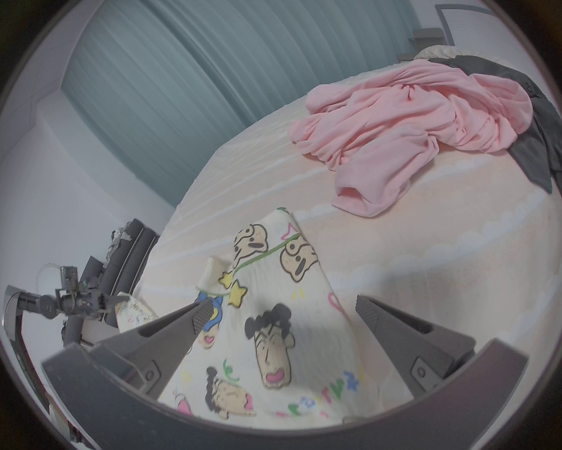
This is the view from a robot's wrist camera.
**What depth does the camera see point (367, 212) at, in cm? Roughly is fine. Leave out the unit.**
12

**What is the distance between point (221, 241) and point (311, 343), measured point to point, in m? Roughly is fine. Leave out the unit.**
0.19

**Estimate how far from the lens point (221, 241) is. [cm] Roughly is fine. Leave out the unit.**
22

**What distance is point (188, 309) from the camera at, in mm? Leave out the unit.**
67

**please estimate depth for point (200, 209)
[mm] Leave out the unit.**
366

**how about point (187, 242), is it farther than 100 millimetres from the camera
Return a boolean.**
True

